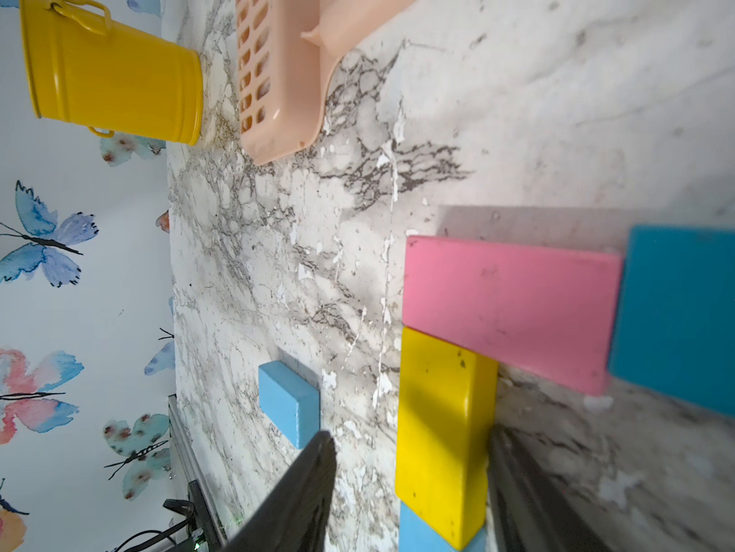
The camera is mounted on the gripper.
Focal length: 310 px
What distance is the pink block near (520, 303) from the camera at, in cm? That's 7.7 cm.
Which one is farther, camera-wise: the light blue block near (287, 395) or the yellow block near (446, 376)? The light blue block, it's more distant.
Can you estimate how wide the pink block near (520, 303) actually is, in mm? Probably around 28 mm.
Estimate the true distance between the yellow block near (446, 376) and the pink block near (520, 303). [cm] Somewhere around 3.2 cm.
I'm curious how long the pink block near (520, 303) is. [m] It comes to about 0.059 m.
